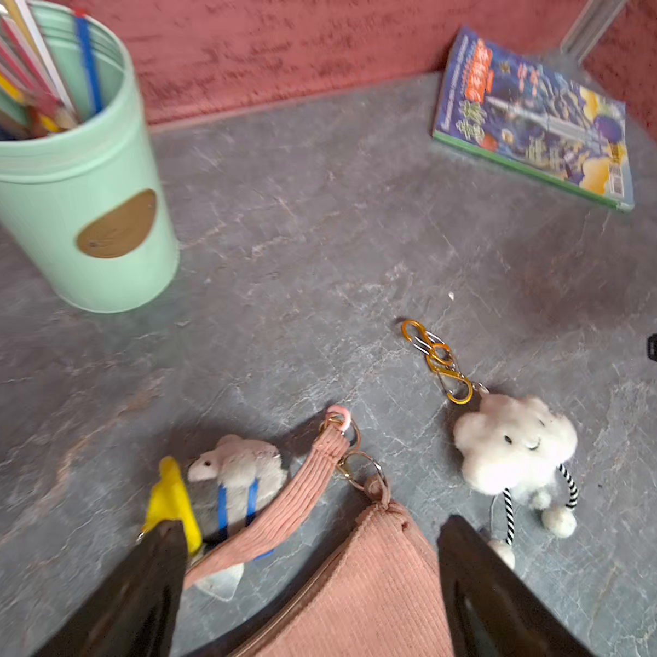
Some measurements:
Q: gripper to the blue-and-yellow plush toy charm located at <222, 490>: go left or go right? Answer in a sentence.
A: To reach the blue-and-yellow plush toy charm located at <222, 490>, the hand has to go left.
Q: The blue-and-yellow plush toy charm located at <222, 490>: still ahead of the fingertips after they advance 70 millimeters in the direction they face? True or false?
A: true
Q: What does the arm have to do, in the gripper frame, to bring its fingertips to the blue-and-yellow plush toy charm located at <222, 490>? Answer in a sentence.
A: Measured from the fingertips in gripper coordinates, the blue-and-yellow plush toy charm located at <222, 490> lies 51 millimeters to the left, 90 millimeters down and 90 millimeters forward.
